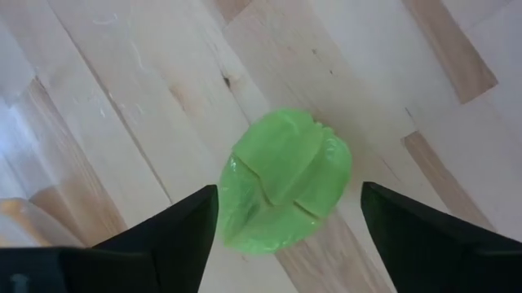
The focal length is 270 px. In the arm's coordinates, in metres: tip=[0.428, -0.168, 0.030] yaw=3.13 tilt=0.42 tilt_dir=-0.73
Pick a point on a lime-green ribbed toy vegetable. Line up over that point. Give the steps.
Lime-green ribbed toy vegetable: pixel (285, 175)
Going straight down, the gripper lands at: (289, 193)
Offset right in the image ≈ -0.002 m
Offset up in the image ≈ 0.007 m
Image right, in the arm's axes = (cos(yaw), sin(yaw)) = (cos(3.13), sin(3.13)) = (-1.000, 0.012)
Image up, in the arm's axes = (-sin(yaw), cos(yaw)) = (-0.012, -1.000)
Move = offset right × image right + offset up × image up = -0.002 × (-1.000, 0.012) + 0.007 × (-0.012, -1.000) = (0.002, -0.007) m
New position = tip + move = (0.428, -0.168) + (0.002, -0.007) = (0.430, -0.175) m
Distance to move = √(0.002² + (-0.007)²) = 0.007 m
Lined up to begin with (within 0.02 m)? 0.007 < 0.02, so yes
